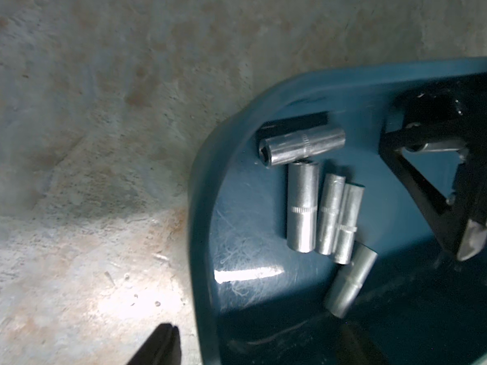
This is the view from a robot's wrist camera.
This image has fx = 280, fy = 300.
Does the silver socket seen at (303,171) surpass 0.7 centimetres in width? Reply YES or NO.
YES
